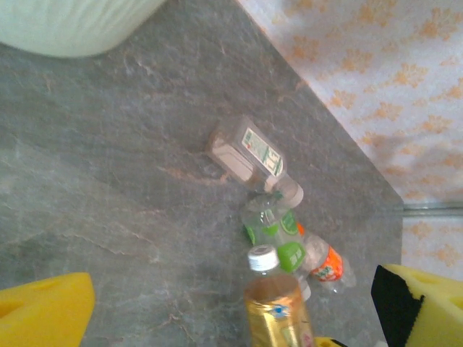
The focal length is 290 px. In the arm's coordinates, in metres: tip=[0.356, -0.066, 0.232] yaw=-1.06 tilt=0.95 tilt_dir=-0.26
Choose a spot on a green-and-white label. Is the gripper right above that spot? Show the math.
Green-and-white label: at (263, 152)
Where the gripper would land: (61, 246)
Gap right in the image ~ 0.206 m
Gap up in the image ~ 0.106 m
Image right, in the arm's axes = (cos(yaw), sin(yaw)) = (cos(-1.06), sin(-1.06)) = (0.489, -0.872)
Image up, in the arm's axes = (-sin(yaw), cos(yaw)) = (0.872, 0.489)
Move = gap right * image right + gap up * image up = 0.206 * (0.489, -0.872) + 0.106 * (0.872, 0.489) = (0.193, -0.128) m
New position = tip + move = (0.356, -0.066) + (0.193, -0.128) = (0.549, -0.194) m
Distance to move = sqrt(0.193**2 + (-0.128)**2) = 0.232 m
Lined up (within 0.02 m)? 0.232 >= 0.02, so no
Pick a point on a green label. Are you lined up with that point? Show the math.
Green label: at (278, 234)
Where the gripper would land: (61, 246)
Gap right in the image ~ 0.233 m
Gap up in the image ~ 0.003 m
Image right, in the arm's axes = (cos(yaw), sin(yaw)) = (cos(-1.06), sin(-1.06)) = (0.489, -0.872)
Image up, in the arm's axes = (-sin(yaw), cos(yaw)) = (0.872, 0.489)
Move = gap right * image right + gap up * image up = 0.233 * (0.489, -0.872) + 0.003 * (0.872, 0.489) = (0.117, -0.202) m
New position = tip + move = (0.356, -0.066) + (0.117, -0.202) = (0.473, -0.268) m
Distance to move = sqrt(0.117**2 + (-0.202)**2) = 0.233 m
Lined up (within 0.02 m)? 0.233 >= 0.02, so no
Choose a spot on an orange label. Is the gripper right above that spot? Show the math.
Orange label: at (327, 264)
Where the gripper would land: (61, 246)
Gap right in the image ~ 0.354 m
Gap up in the image ~ -0.046 m
Image right, in the arm's axes = (cos(yaw), sin(yaw)) = (cos(-1.06), sin(-1.06)) = (0.489, -0.872)
Image up, in the arm's axes = (-sin(yaw), cos(yaw)) = (0.872, 0.489)
Move = gap right * image right + gap up * image up = 0.354 * (0.489, -0.872) + (-0.046) * (0.872, 0.489) = (0.133, -0.331) m
New position = tip + move = (0.356, -0.066) + (0.133, -0.331) = (0.489, -0.397) m
Distance to move = sqrt(0.133**2 + (-0.331)**2) = 0.357 m
Lined up (within 0.02 m)? 0.357 >= 0.02, so no
